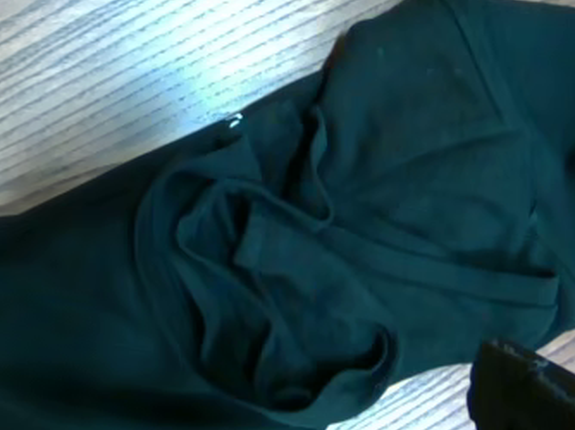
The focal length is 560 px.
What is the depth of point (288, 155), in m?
0.297
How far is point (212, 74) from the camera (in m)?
0.310
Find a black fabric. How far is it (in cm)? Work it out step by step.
Position in the image: (178, 319)
Endpoints: (230, 121), (374, 399)
Apparent span = sqrt((374 - 230)^2 + (399 - 121)^2) = 313 px
Physical span: about 15.4 cm
Distance from the camera = focal length * physical span / apparent span = 560 * 15.4 / 313 = 27.6 cm
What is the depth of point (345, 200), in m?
0.287
